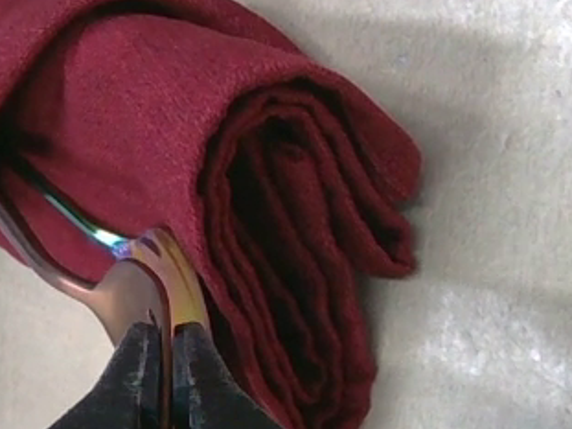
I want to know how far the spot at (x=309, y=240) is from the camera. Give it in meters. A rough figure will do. About 0.17 m
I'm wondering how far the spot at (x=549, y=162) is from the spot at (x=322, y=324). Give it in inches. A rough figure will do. About 2 in
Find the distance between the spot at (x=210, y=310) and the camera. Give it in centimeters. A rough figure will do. About 16 cm
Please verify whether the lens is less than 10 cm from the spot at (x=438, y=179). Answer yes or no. No
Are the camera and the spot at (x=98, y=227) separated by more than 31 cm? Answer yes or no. No
